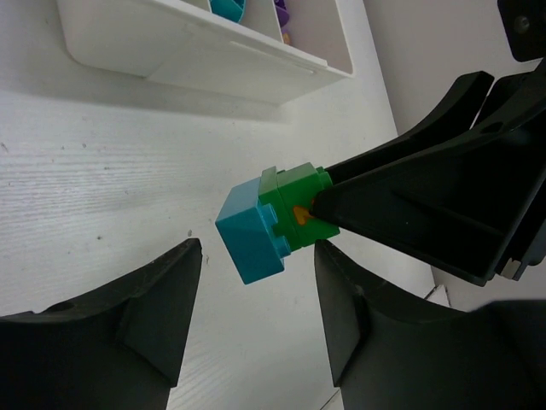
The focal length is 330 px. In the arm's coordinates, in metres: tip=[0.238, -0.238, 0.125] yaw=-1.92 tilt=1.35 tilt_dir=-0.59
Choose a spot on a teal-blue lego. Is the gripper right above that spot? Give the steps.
Teal-blue lego: at (245, 221)
Going straight down, the gripper lands at: (261, 246)
Offset right in the picture ≈ -0.014 m
Offset up in the picture ≈ 0.008 m
Picture right, in the arm's axes = (cos(yaw), sin(yaw)) = (cos(-1.92), sin(-1.92)) = (-0.342, -0.940)
Picture up, in the arm's axes = (-sin(yaw), cos(yaw)) = (0.940, -0.342)
Move = offset right × picture right + offset up × picture up = -0.014 × (-0.342, -0.940) + 0.008 × (0.940, -0.342) = (0.012, 0.010) m
Target = tip + move = (0.238, -0.238) + (0.012, 0.010) = (0.250, -0.228) m
Length of the move = √(0.012² + 0.010²) = 0.016 m
Lined up (within 0.02 m)? 0.016 < 0.02, so yes
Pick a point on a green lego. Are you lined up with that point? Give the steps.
Green lego: at (268, 194)
Going straight down, the gripper lands at: (261, 246)
Offset right in the picture ≈ -0.004 m
Offset up in the picture ≈ 0.022 m
Picture right, in the arm's axes = (cos(yaw), sin(yaw)) = (cos(-1.92), sin(-1.92)) = (-0.342, -0.940)
Picture up, in the arm's axes = (-sin(yaw), cos(yaw)) = (0.940, -0.342)
Move = offset right × picture right + offset up × picture up = -0.004 × (-0.342, -0.940) + 0.022 × (0.940, -0.342) = (0.022, -0.004) m
Target = tip + move = (0.238, -0.238) + (0.022, -0.004) = (0.260, -0.242) m
Length of the move = √(0.022² + (-0.004)²) = 0.022 m
Lined up (within 0.02 m)? 0.022 ≥ 0.02, so no
